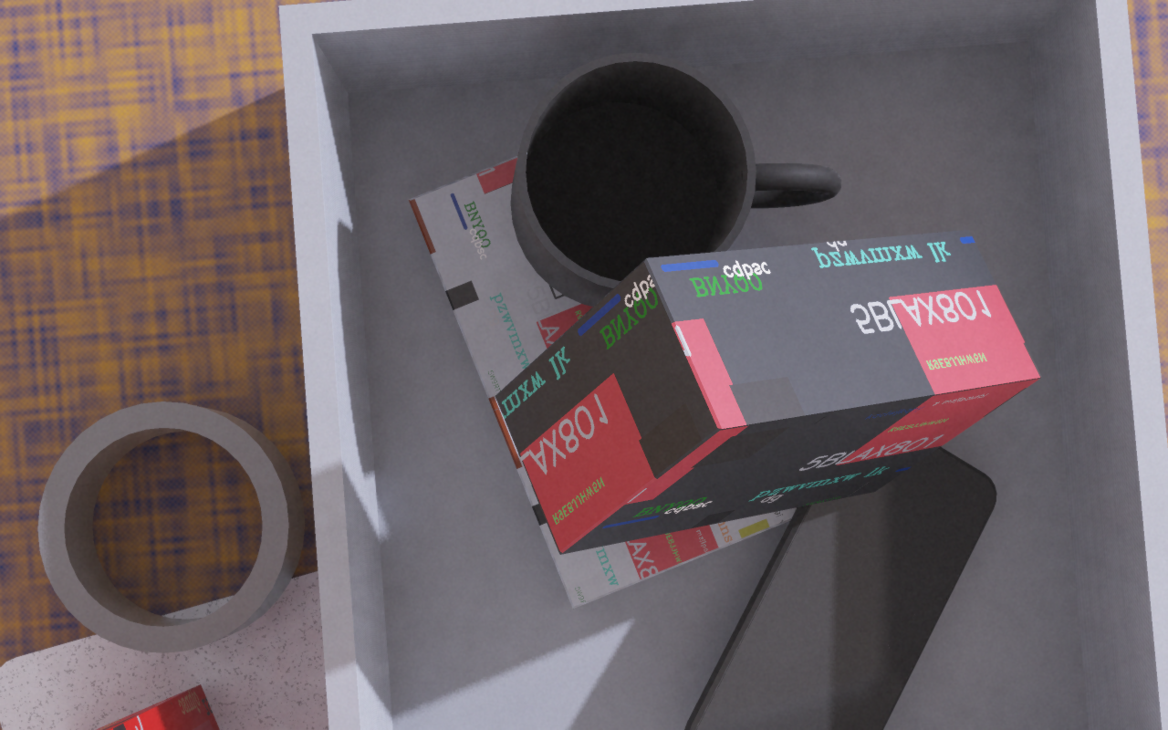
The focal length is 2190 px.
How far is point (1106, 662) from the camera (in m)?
0.838
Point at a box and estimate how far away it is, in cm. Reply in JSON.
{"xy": [760, 383], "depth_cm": 68.7}
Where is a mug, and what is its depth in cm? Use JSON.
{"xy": [641, 173], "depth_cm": 84.7}
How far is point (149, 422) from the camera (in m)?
0.840
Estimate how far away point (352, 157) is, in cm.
89.1
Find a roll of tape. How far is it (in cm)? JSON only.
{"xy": [77, 539], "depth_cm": 85.7}
